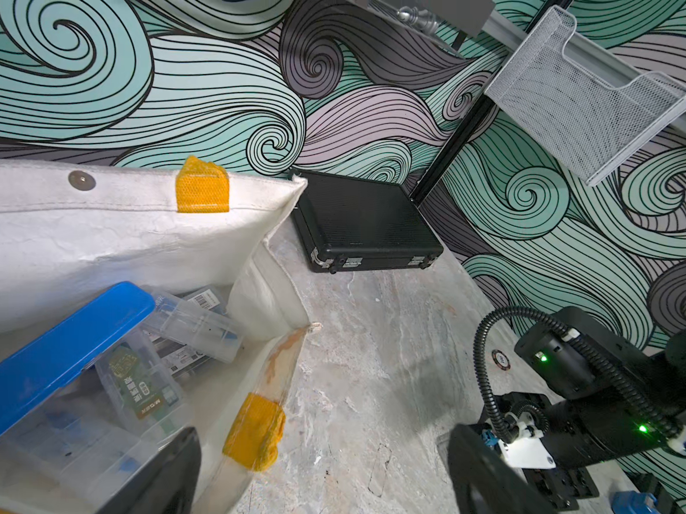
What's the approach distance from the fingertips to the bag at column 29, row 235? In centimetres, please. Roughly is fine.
11 cm
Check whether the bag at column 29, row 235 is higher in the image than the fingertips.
Yes
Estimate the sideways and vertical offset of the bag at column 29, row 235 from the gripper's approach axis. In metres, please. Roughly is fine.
Left by 0.19 m; up by 0.02 m
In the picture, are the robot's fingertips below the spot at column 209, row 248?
Yes
